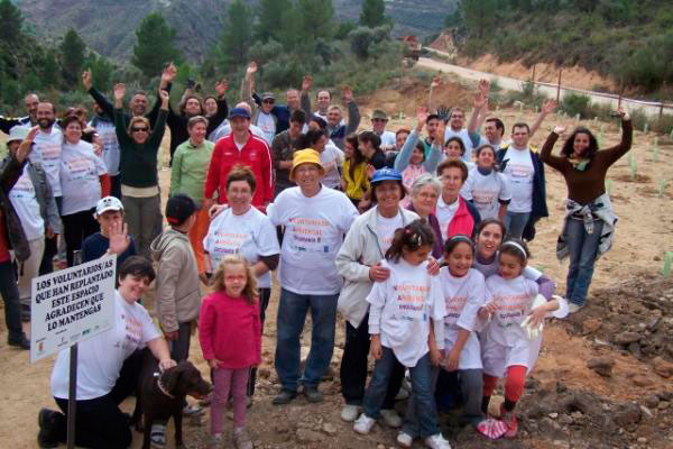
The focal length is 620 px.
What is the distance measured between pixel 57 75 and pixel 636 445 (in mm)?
40972

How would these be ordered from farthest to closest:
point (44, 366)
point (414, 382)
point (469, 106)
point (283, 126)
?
point (469, 106), point (283, 126), point (44, 366), point (414, 382)

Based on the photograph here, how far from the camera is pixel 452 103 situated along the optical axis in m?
26.8

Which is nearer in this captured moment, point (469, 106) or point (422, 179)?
point (422, 179)

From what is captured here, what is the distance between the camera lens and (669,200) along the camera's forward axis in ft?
36.4

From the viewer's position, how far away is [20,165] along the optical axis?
4980mm

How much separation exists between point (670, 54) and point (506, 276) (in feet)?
86.3

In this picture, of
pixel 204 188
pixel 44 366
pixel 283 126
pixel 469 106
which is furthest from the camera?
pixel 469 106

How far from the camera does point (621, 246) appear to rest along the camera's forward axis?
8734 mm

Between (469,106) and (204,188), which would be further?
(469,106)

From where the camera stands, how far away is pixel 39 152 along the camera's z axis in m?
6.08

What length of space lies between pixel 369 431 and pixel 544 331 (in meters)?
2.79

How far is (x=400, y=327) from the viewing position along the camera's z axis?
3.87 meters

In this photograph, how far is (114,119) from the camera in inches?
251

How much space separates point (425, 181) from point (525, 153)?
261 cm

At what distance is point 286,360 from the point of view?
448 cm

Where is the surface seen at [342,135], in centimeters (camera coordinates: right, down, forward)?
(8, -114, 796)

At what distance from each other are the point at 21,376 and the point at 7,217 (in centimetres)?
128

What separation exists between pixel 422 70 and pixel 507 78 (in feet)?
26.1

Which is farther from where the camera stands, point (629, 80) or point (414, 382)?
point (629, 80)

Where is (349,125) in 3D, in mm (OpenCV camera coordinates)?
(176, -1356, 8492)

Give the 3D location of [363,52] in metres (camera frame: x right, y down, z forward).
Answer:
(1.75, -10.95, 39.53)

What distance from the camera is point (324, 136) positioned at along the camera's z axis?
6195 millimetres
